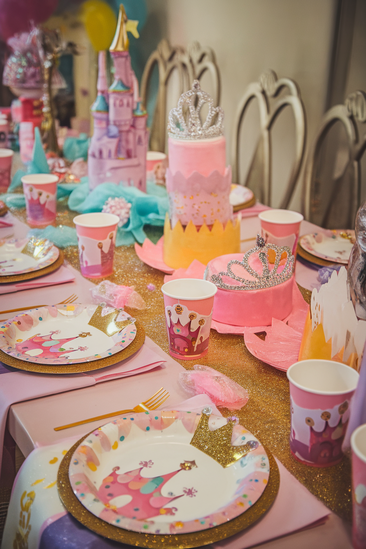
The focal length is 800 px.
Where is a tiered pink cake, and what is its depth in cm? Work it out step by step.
Location: (197, 184)
Opposite edges: (195, 80), (203, 263)
Apparent span = √((203 - 195)² + (263 - 80)²) = 183 px
Actual span ≈ 32.9 cm
Depth = focal length · actual span / apparent span = 800 · 32.9 / 183 = 143.8 cm
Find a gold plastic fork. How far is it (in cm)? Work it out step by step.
Location: (139, 408)
Opposite edges: (55, 430), (168, 396)
Apparent span = √((168 - 55)² + (430 - 396)²) = 118 px
Actual span ≈ 14.9 cm
Depth = focal length · actual span / apparent span = 800 · 14.9 / 118 = 101.0 cm
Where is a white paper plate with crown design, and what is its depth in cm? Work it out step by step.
Location: (168, 473)
Opposite edges: (69, 474), (268, 471)
Apparent span = √((268 - 69)² + (474 - 471)²) = 199 px
Actual span ≈ 21.7 cm
Depth = focal length · actual span / apparent span = 800 · 21.7 / 199 = 87.2 cm
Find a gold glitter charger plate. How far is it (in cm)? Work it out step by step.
Location: (135, 475)
Opposite edges: (59, 470), (270, 505)
Apparent span = √((270 - 59)² + (505 - 470)²) = 214 px
Actual span ≈ 22.3 cm
Depth = focal length · actual span / apparent span = 800 · 22.3 / 214 = 83.4 cm
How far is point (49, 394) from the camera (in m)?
1.019
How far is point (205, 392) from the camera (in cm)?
100.8
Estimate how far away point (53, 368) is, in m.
1.051
